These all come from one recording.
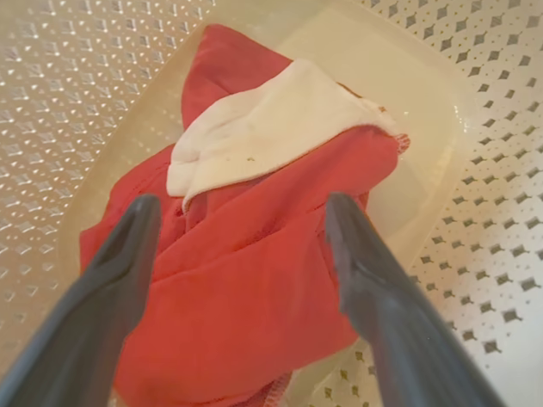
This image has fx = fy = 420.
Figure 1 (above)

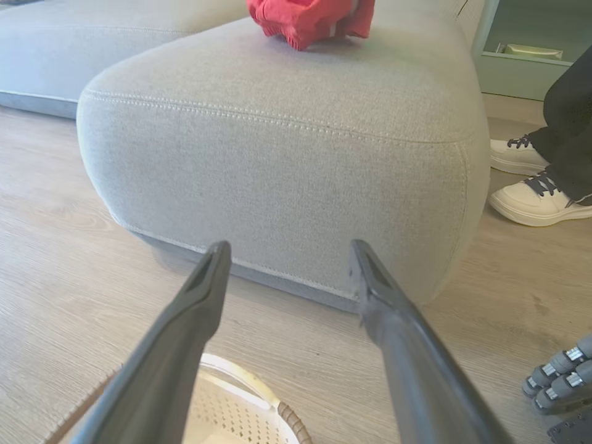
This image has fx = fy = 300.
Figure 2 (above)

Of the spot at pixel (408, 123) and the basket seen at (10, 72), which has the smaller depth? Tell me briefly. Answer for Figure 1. I'd say the basket seen at (10, 72).
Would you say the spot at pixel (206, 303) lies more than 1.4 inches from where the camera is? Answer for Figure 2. Yes
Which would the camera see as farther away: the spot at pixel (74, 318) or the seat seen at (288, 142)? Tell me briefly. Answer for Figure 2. The spot at pixel (74, 318) is deeper.
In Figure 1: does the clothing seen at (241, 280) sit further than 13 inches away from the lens No
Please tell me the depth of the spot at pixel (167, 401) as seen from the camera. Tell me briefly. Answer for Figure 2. It's 2.4 inches away.
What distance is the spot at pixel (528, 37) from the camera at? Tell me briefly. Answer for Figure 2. 53.4 inches.
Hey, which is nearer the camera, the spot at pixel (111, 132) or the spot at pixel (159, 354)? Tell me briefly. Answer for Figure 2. The spot at pixel (159, 354), it seems.
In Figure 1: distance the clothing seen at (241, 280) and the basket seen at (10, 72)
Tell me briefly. The distance is about 5.0 inches.
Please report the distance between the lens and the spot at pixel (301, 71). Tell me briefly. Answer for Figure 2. The camera is 14.0 inches from the spot at pixel (301, 71).
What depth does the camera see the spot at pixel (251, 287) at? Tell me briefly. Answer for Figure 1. 7.1 inches from the camera.
